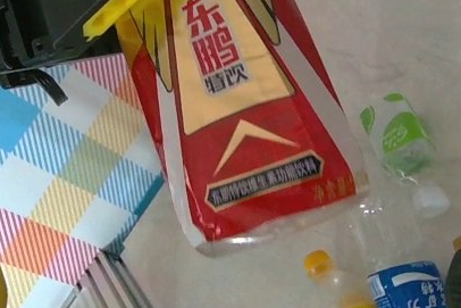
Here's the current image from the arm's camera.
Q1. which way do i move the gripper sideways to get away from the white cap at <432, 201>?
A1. left

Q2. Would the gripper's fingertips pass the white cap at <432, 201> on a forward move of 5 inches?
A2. No

